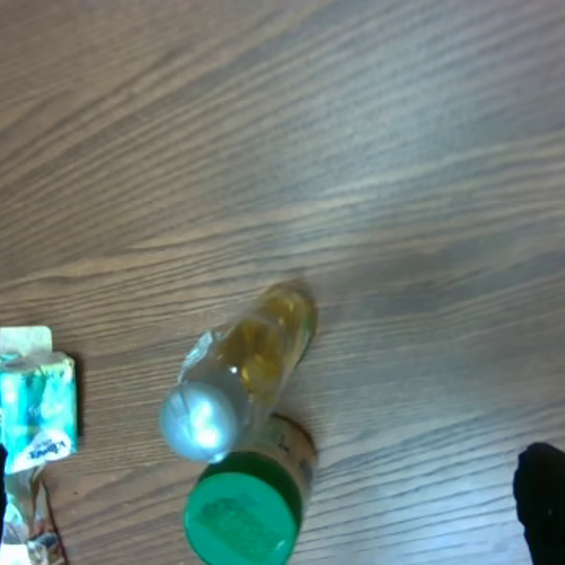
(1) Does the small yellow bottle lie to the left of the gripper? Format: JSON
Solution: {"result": true}
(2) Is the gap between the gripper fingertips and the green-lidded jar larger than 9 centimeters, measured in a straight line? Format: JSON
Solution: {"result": true}
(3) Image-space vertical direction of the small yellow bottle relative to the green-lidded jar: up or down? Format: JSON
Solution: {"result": "up"}
